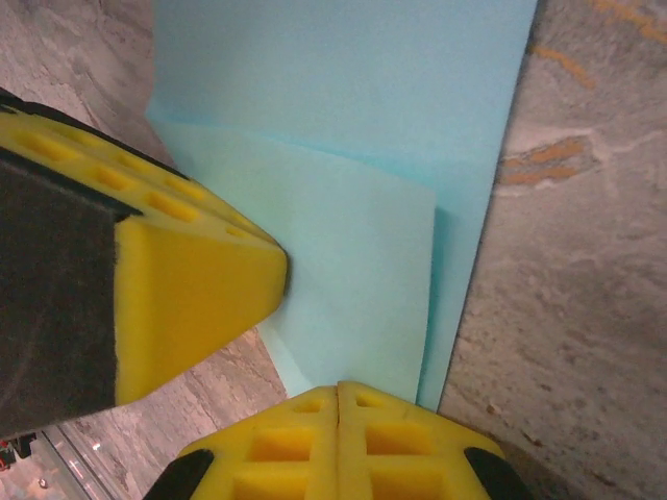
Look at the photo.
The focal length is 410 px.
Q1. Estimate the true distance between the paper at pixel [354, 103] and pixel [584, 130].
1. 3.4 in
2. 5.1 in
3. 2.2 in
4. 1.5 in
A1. 4. 1.5 in

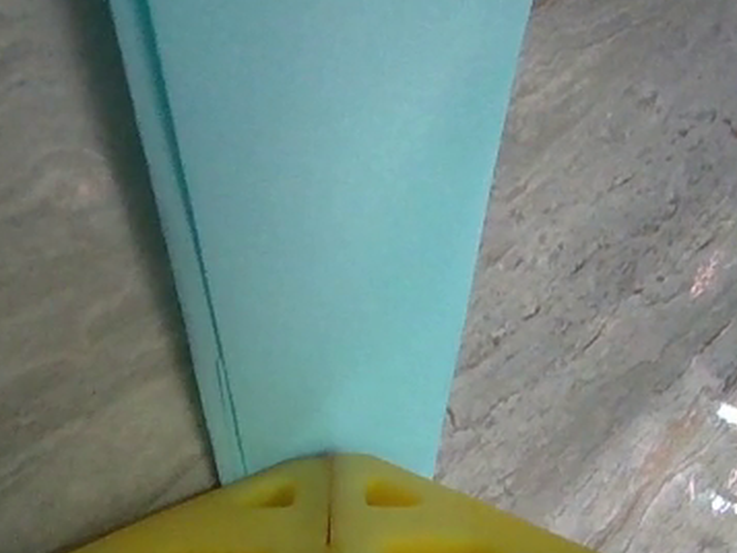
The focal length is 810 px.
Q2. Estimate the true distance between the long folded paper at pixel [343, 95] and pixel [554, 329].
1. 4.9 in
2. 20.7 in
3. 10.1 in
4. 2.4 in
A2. 4. 2.4 in

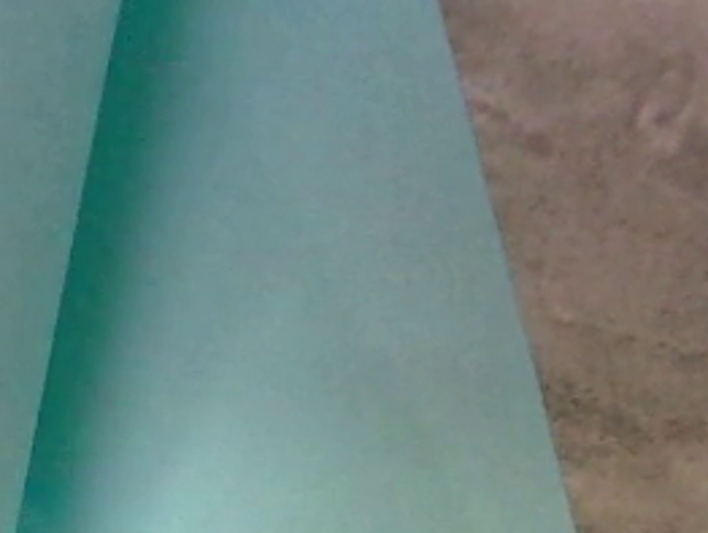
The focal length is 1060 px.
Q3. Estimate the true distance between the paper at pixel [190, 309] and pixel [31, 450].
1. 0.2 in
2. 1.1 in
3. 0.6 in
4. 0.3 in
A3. 2. 1.1 in

